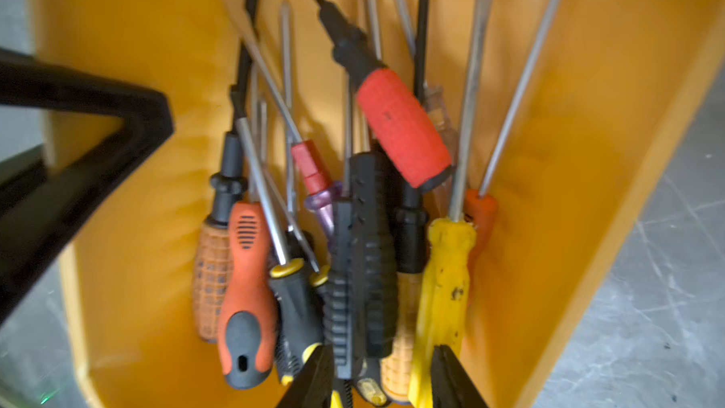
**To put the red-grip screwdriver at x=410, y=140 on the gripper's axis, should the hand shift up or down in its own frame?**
Up

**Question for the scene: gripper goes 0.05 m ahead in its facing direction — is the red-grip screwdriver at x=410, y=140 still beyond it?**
No

